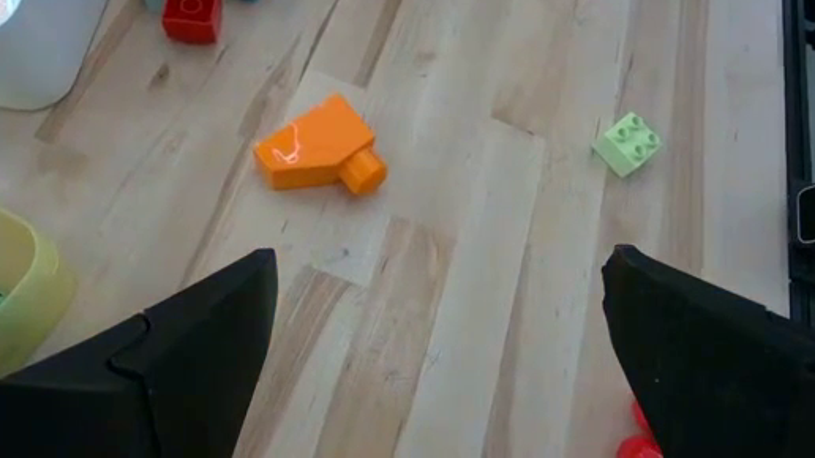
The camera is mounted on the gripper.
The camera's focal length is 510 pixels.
Not the length, the width: how wide is the small bright-green studded plastic brick @ column 629, row 142?
Probably around 38 millimetres.

